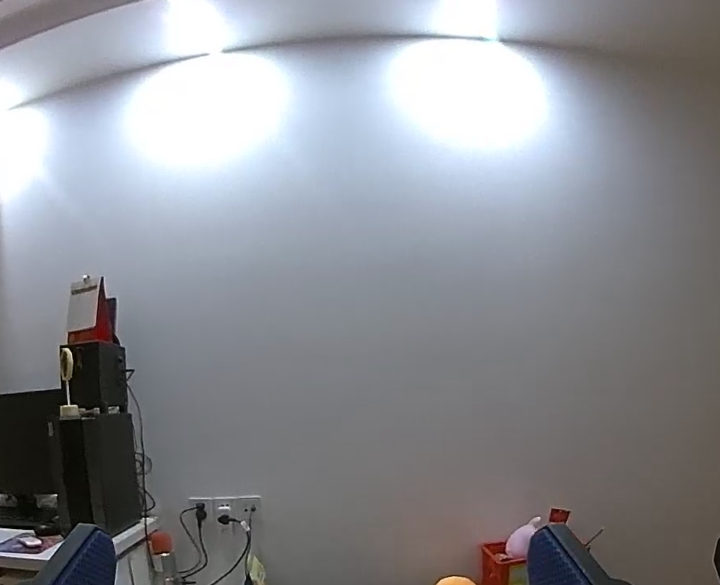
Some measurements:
what depth is the spot at (2,410) at
I need it in cm. Don't use digits. Answer: one hundred thirty-five centimetres
Distance of the spot at (23,193) from the lens, in cm? Don't use digits. Answer: one hundred seventy-three centimetres
What distance separates the spot at (23,193) from the spot at (429,494), in cm? Don't use digits. Answer: one hundred ninety-nine centimetres
What's the distance from my viewpoint to the spot at (449,387), in cm? Don't use digits. Answer: one hundred sixty-one centimetres
How far does the camera sit from the spot at (503,518), in cm? Don't use digits. Answer: one hundred fifty-two centimetres
distance from camera to the spot at (624,419), in cm? Don't use digits. Answer: one hundred sixty-two centimetres
dist the spot at (449,387) to the spot at (18,383), in cm? Don't use digits. Answer: one hundred fifty-nine centimetres
How far back from the lens is the spot at (18,383), in cm? Don't use digits. Answer: one hundred fifty-four centimetres
